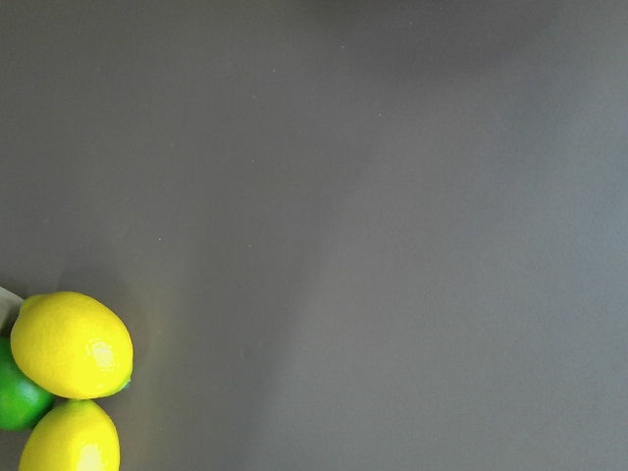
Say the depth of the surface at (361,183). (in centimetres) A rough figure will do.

Somewhere near 34 centimetres.

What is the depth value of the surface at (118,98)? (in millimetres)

The camera is 352 millimetres from the surface at (118,98).

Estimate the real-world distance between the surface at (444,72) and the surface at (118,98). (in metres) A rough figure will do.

Approximately 0.25 metres.

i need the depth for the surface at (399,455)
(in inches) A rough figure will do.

Approximately 14 inches.

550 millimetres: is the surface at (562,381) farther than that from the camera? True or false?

False.

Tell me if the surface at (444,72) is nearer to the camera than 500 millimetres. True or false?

True.

